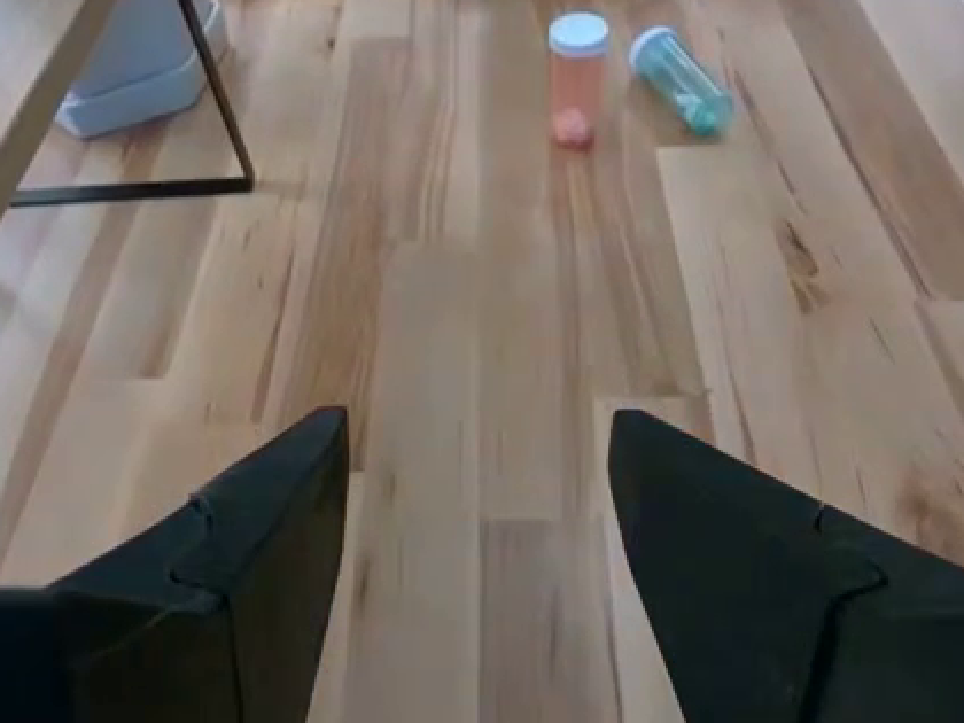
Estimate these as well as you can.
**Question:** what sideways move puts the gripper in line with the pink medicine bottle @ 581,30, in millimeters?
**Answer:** Looks like 60 mm right.

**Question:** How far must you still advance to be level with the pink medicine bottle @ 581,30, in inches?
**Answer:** Close to 10.4 in.

